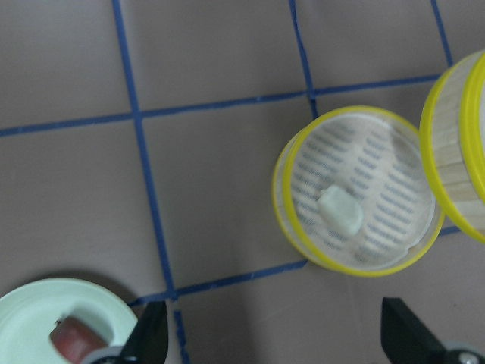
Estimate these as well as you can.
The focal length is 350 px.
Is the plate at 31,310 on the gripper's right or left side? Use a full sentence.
The lateral correction needed for the plate at 31,310 is to the left.

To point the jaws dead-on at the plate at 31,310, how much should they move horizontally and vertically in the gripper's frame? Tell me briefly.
Go 27 centimetres to the left and 12 centimetres down.

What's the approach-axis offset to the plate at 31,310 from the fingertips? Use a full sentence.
The along-axis distance from the fingertips to the plate at 31,310 works out to 24 centimetres.

